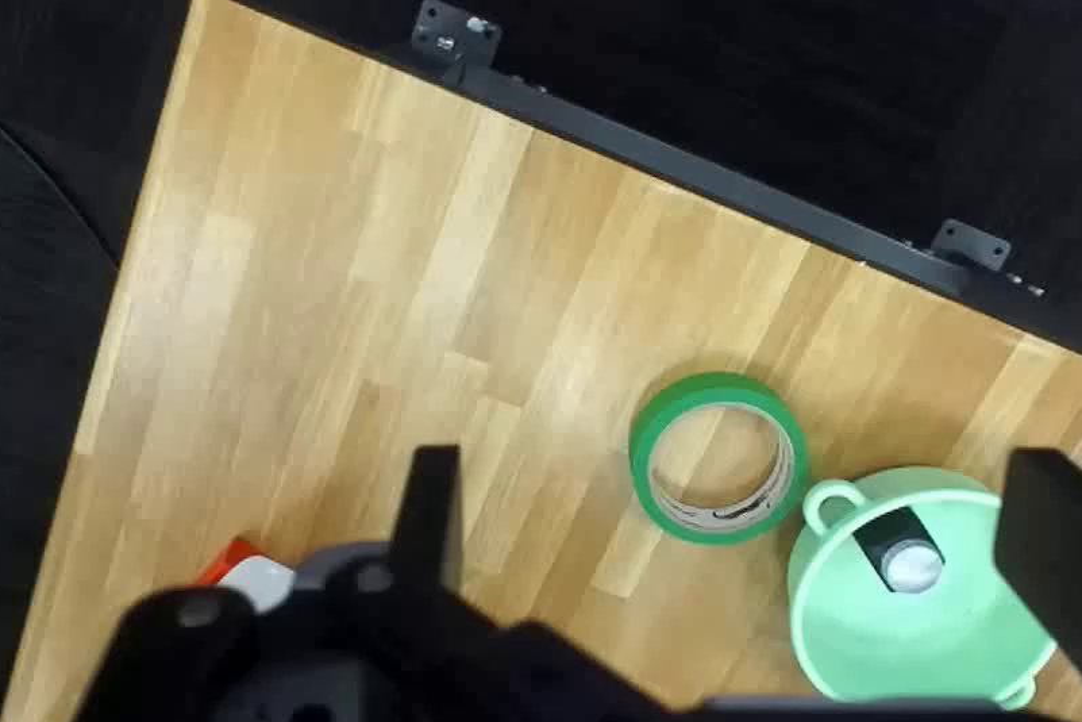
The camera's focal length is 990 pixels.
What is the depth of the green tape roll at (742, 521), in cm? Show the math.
Real span ≈ 10.2 cm
Edge pixels: (704, 373), (732, 543)
Span in the image = √((732 − 704)² + (543 − 373)²) = 172 px
Distance from the camera = focal length × real span ÷ span in the image = 990 × 10.2 ÷ 172 = 58.7 cm
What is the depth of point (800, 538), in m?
0.584
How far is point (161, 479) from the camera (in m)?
0.606
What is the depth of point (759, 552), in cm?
60.8
